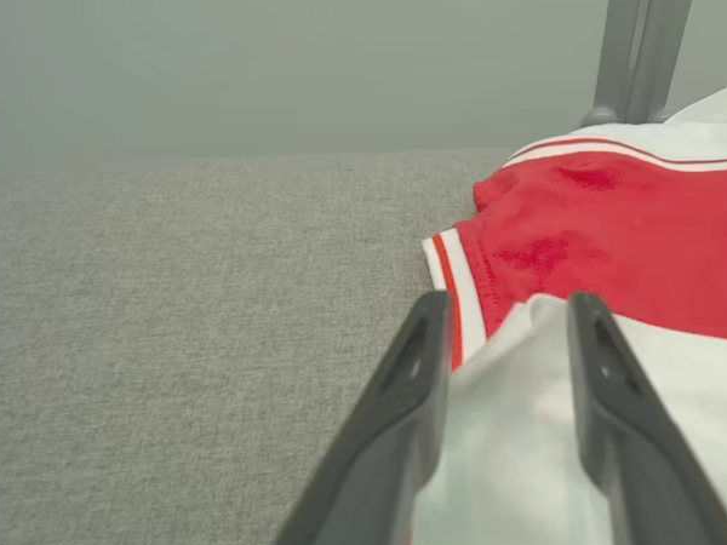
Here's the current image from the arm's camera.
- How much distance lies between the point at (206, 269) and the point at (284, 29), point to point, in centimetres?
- Looks like 38.7 cm.
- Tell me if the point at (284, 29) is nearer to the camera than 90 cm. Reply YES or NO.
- YES
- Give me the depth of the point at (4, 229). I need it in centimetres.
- Looks like 28.9 cm.
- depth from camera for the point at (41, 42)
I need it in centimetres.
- That's 58.8 cm.
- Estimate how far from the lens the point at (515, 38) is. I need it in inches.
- Depth: 21.6 in.
